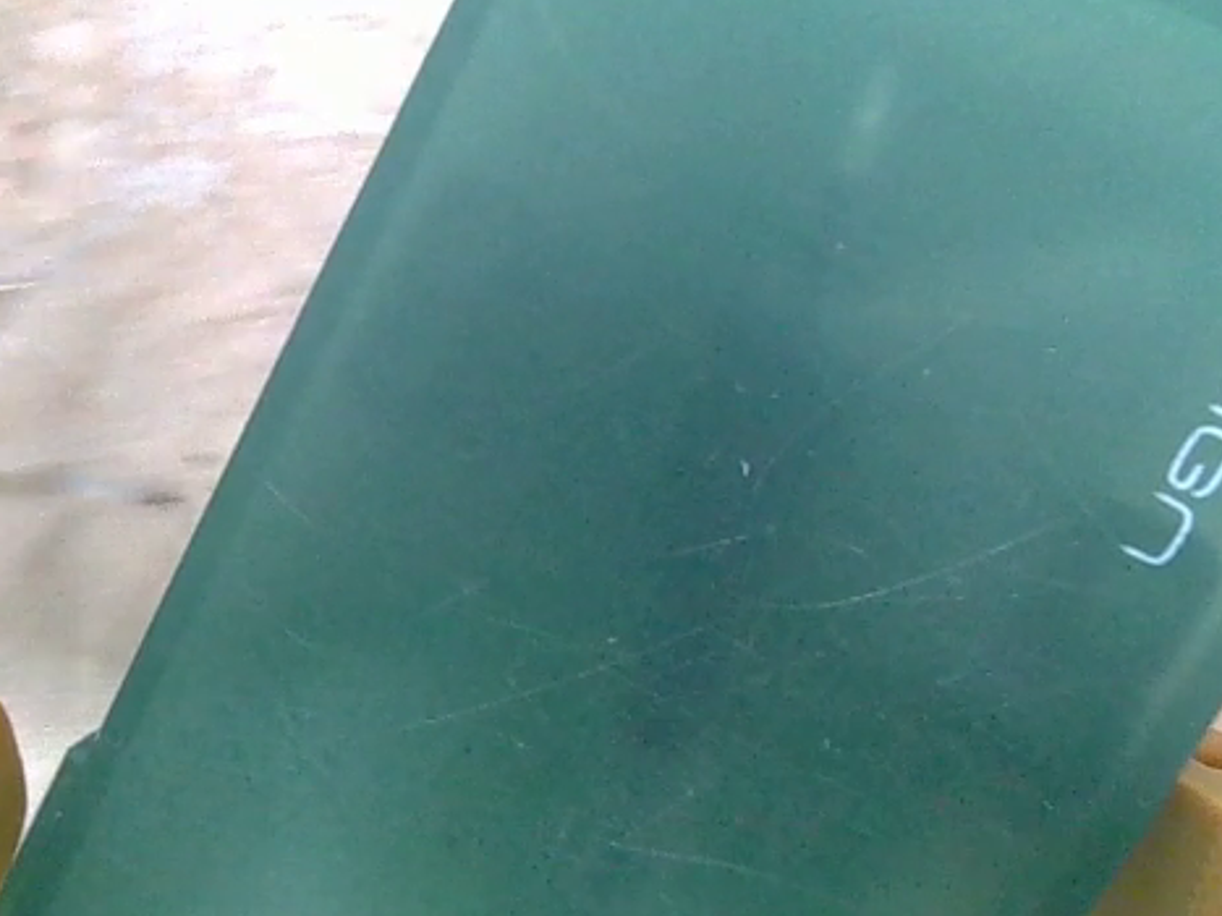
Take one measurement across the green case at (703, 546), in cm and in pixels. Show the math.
Physical span ≈ 7.0 cm
Opposite edges: (291, 337), (1171, 784)
Span in pixels = √((1171 − 291)² + (784 − 337)²) = 987 px
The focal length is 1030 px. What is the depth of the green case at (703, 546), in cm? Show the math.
Distance from the camera = focal length × physical span ÷ span in pixels = 1030 × 7.0 ÷ 987 = 7.3 cm
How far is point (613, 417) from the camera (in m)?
0.071
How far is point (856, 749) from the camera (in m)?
0.072
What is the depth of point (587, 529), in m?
0.072
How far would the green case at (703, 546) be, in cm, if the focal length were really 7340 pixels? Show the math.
Distance from the camera = focal length × physical span ÷ span in pixels = 7340 × 7.0 ÷ 987 = 52.1 cm
